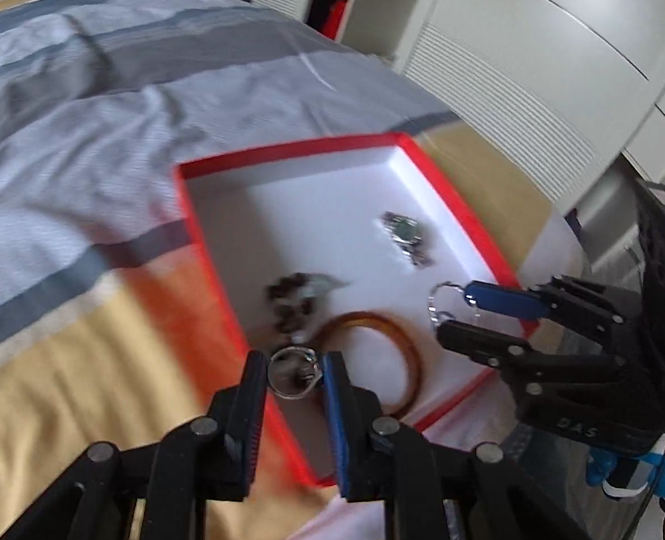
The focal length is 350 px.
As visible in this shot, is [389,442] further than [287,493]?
No

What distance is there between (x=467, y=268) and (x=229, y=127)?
0.796 ft

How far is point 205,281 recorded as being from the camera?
0.201 meters

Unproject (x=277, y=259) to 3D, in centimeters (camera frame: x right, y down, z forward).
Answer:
(-3.7, -0.7, 22.7)

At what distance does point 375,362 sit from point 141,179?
0.699 feet

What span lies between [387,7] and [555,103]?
2.920ft

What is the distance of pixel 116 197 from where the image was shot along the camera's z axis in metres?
0.208

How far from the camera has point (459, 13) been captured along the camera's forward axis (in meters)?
0.814

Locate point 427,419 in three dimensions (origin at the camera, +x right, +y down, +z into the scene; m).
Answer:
(0.055, 0.082, 0.173)

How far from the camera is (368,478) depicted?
0.065 meters

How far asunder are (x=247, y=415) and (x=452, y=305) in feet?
0.702

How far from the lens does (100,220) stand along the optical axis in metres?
0.193

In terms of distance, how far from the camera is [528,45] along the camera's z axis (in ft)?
2.408

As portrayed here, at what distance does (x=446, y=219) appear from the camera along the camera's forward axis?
0.943 feet

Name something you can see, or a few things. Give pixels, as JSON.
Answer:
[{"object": "twisted bracelet", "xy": [441, 306]}, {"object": "amber bangle", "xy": [404, 342]}, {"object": "small silver ring", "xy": [295, 373]}, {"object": "red box", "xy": [211, 242]}]

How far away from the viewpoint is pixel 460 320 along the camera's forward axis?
0.254 metres

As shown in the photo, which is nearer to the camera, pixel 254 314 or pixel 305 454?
pixel 305 454

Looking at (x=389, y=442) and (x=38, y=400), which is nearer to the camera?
(x=389, y=442)
